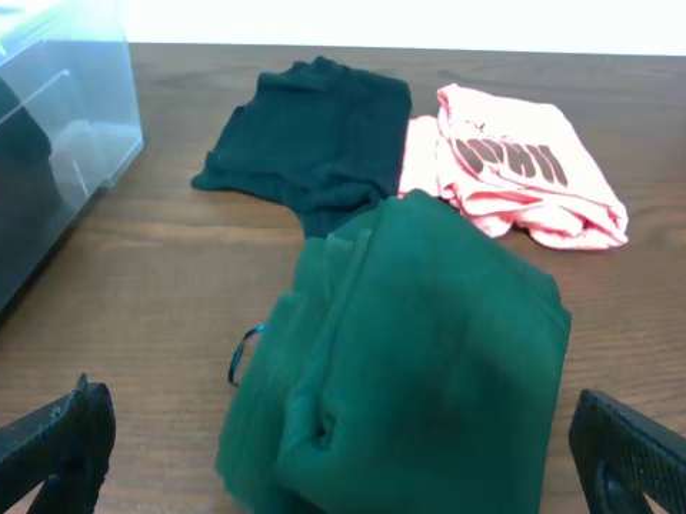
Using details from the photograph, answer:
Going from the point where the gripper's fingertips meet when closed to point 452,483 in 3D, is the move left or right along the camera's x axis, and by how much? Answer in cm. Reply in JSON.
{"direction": "right", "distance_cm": 4.2}

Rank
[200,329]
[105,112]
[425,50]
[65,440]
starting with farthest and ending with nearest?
1. [425,50]
2. [105,112]
3. [200,329]
4. [65,440]

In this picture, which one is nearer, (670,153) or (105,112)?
(105,112)

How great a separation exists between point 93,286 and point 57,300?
21mm

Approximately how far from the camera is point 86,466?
3.41 inches

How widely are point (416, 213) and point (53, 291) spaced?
22.6cm

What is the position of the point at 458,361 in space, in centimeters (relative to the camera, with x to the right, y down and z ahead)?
(4.8, 4.4, 19.3)

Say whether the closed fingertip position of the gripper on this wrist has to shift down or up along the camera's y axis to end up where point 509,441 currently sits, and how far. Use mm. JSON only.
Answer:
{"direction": "down", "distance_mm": 43}

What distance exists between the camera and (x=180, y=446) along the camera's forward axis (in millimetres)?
222

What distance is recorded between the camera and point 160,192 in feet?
1.162

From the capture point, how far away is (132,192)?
0.353m

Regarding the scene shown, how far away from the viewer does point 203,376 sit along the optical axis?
24.8cm

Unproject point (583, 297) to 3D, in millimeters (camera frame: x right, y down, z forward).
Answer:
(155, 26, 297)

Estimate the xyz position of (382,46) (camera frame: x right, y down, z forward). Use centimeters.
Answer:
(4.9, -26.1, 57.2)

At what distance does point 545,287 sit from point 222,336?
18.0 cm

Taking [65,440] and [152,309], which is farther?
[152,309]

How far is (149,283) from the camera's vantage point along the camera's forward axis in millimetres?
290

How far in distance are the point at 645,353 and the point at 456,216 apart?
14.9 centimetres

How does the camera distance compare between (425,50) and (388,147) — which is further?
(425,50)

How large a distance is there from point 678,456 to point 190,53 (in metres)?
0.580

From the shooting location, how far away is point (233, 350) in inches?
10.23

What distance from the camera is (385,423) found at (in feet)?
0.553

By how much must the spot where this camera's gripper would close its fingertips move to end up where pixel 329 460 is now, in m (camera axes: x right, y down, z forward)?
(-0.004, 0.034, 0.062)

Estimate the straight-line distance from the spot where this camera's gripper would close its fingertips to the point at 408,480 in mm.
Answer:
89

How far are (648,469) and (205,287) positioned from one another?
0.842 feet

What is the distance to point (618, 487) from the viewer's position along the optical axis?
0.270ft

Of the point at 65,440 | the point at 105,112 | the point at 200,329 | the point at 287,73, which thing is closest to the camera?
the point at 65,440
